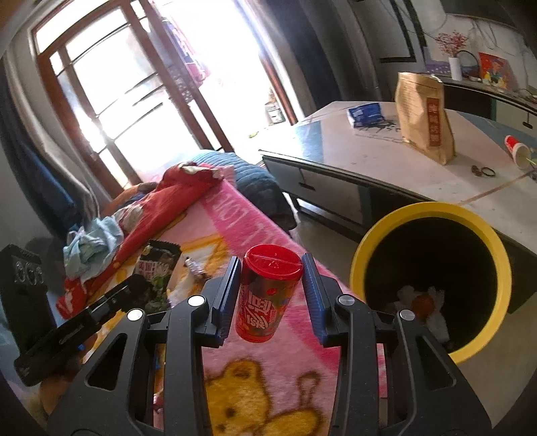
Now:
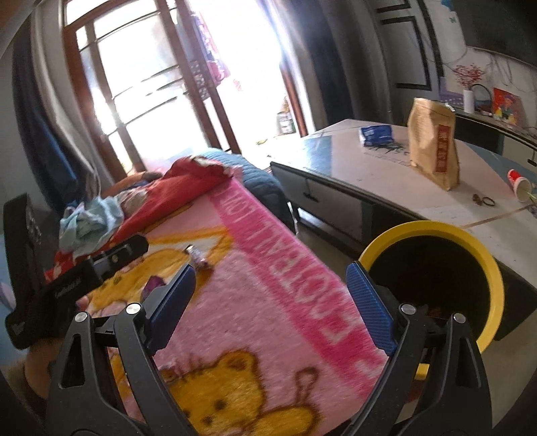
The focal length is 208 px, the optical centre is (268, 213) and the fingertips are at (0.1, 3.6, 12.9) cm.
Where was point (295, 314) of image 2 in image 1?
[293, 319]
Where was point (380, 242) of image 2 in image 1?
[378, 231]
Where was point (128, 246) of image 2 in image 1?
[126, 288]
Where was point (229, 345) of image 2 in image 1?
[234, 355]
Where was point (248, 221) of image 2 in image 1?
[241, 225]
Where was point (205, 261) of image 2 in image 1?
[203, 272]
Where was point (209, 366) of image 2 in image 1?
[217, 376]
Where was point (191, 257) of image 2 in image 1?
[189, 269]
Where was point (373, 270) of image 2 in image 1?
[374, 260]
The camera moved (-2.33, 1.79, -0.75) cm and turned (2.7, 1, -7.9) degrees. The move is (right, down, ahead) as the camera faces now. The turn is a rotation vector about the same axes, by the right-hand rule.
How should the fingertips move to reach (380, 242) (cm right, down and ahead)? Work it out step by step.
Same point in image 1: (378, 231)
Lens distortion: significant, but it mostly cancels in the depth
With the camera's turn undone = (378, 231) rotated by (-2.7, -1, 7.9) degrees = (370, 255)
Disparity in y = 255 - 242 = 13 px
Pixels from centre = 255 - 213 = 42 px
Depth = (focal length * move down - pixels from centre * move ahead) / disparity = (208 * 1.79 - 42 * (-0.75)) / 13 = (372.32 - (-31.5)) / 13 = 403.82 / 13 = 31.1 cm
Right of the camera ≈ 18.9 cm
Down from the camera ≈ 5.0 cm
From the fingertips = (right, down, depth) - fingertips = (18.9, 5.0, 31.1) - (0.1, 3.6, 12.9) = (18.8, 1.4, 18.2) cm
Is that point where the fingertips would close? no
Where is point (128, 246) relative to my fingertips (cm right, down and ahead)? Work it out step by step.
Same point in image 1: (126, 288)
Lens distortion: too large to triangulate
Depth by eye ≈ 13.7 cm
Right of the camera ≈ -11.2 cm
Down from the camera ≈ 2.7 cm
From the fingertips = (right, down, depth) - fingertips = (-11.2, 2.7, 13.7) - (0.1, 3.6, 12.9) = (-11.3, -0.9, 0.8) cm
Is that point where the fingertips would close? no
